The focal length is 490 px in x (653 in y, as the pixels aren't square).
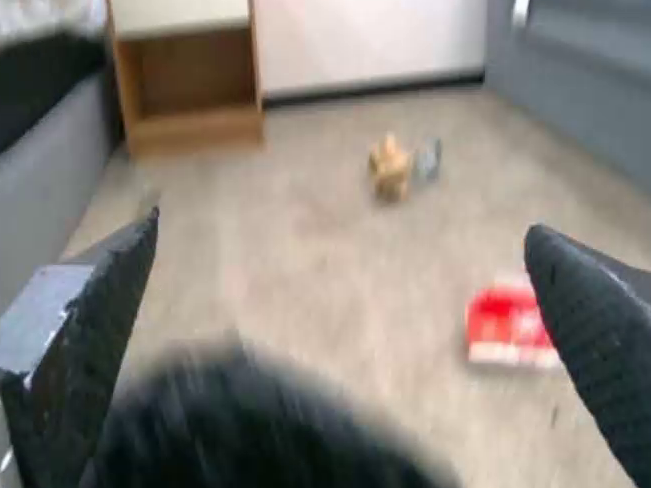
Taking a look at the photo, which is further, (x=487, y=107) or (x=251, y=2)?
(x=487, y=107)

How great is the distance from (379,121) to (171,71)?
72.1 centimetres

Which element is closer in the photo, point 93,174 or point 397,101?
point 93,174

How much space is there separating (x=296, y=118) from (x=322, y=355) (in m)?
1.02

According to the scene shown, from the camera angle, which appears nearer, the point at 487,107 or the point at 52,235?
the point at 52,235

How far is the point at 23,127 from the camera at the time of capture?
0.94 meters

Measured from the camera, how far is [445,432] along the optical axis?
61.4cm

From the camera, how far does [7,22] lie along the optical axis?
2.683 ft

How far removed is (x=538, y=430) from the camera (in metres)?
0.61

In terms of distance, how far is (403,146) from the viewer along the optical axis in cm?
137.9

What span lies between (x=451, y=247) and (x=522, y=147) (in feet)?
1.68

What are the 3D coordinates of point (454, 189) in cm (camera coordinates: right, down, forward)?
(30.0, -9.6, 115.5)

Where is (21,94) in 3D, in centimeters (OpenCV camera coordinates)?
(-60.0, -22.2, 93.3)

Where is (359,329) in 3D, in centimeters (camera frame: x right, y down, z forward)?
(5.3, 10.0, 77.2)

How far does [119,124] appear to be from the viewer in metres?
1.51

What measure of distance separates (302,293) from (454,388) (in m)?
0.30

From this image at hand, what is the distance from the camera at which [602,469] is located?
56.3 centimetres

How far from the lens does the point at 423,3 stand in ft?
5.68

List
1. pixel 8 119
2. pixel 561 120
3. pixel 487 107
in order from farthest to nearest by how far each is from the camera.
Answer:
pixel 487 107 > pixel 561 120 > pixel 8 119

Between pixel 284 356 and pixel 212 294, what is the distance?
0.20 metres

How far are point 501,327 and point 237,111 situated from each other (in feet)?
3.40

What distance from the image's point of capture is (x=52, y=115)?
1061 mm

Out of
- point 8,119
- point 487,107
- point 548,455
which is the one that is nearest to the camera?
point 548,455
